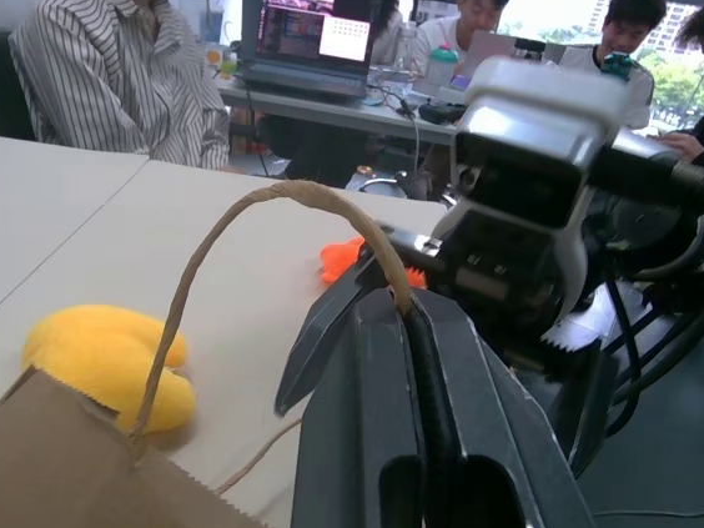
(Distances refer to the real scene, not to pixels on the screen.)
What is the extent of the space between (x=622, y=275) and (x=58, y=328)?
1.165 feet

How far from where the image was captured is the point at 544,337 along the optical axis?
19.0cm

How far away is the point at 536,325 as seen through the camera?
18.3 centimetres

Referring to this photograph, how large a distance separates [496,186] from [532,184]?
0.51 inches

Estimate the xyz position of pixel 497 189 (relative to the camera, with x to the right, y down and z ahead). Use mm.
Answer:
(50, -26, 169)

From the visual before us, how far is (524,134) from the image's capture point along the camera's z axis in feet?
0.499

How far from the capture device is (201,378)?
1.168 feet

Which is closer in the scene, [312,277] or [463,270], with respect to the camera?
[463,270]

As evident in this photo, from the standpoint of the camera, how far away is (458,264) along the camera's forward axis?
18.5cm

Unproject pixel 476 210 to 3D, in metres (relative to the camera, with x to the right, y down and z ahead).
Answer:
(0.045, -0.020, 0.182)

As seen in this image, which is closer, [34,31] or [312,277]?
[312,277]

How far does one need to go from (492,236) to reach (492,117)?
4.4 cm

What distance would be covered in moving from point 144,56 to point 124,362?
0.895 metres

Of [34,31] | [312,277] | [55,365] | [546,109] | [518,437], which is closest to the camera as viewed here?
[518,437]

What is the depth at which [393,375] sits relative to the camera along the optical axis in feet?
0.216

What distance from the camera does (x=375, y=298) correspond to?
0.084 metres

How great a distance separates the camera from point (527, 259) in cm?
17.4
